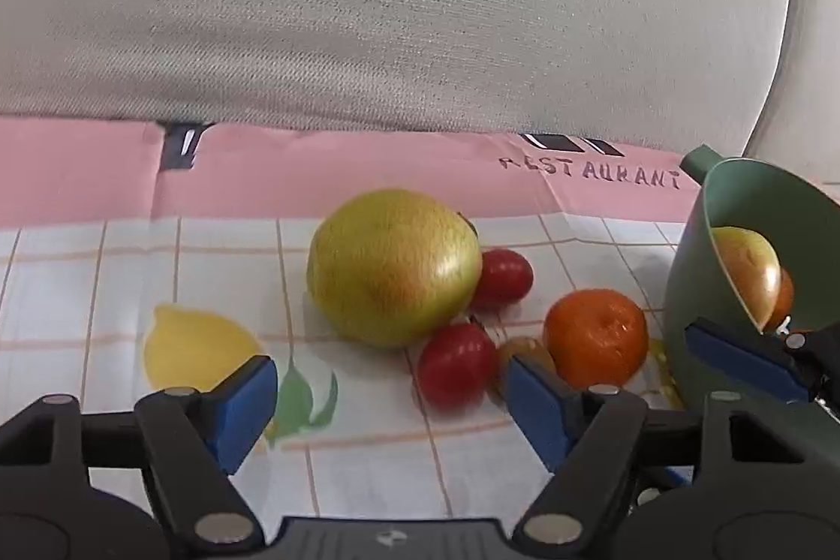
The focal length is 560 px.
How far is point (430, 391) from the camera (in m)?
0.207
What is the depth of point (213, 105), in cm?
34.3
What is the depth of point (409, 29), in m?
0.349
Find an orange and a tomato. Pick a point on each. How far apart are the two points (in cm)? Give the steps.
Orange: at (597, 339), depth ≈ 21.3 cm
Tomato: at (506, 278), depth ≈ 24.5 cm
Offset in the image plane ≈ 4.0 cm
Depth offset = 24.5 − 21.3 = 3.2 cm
Straight-line distance = √(offset in the image plane² + depth offset²) = √(4.0² + 3.2²) = 5.1 cm
